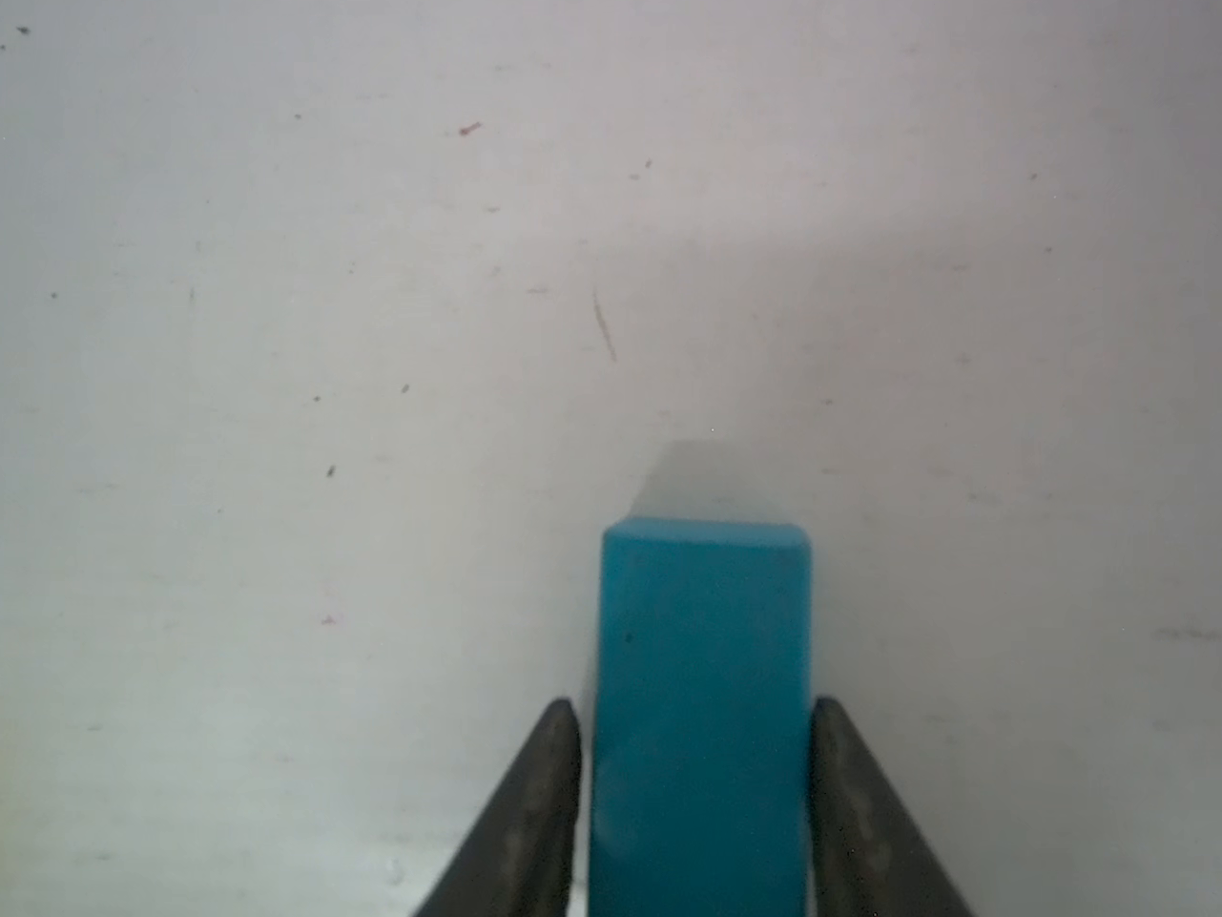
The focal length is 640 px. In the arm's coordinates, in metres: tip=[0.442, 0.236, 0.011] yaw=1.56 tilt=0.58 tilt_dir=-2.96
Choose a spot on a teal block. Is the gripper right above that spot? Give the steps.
Teal block: at (701, 645)
Going straight down, the gripper lands at: (683, 737)
Offset right in the image: about 0.004 m
Offset up in the image: about 0.016 m
Image right, in the arm's axes = (cos(yaw), sin(yaw)) = (cos(1.56), sin(1.56)) = (0.011, 1.000)
Image up, in the arm's axes = (-sin(yaw), cos(yaw)) = (-1.000, 0.011)
Move = offset right * image right + offset up * image up = 0.004 * (0.011, 1.000) + 0.016 * (-1.000, 0.011) = (-0.016, 0.004) m
Target = tip + move = (0.442, 0.236) + (-0.016, 0.004) = (0.426, 0.240) m
Length of the move = sqrt((-0.016)^2 + 0.004^2) = 0.016 m
Lined up (within 0.02 m)? 0.016 < 0.02, so yes
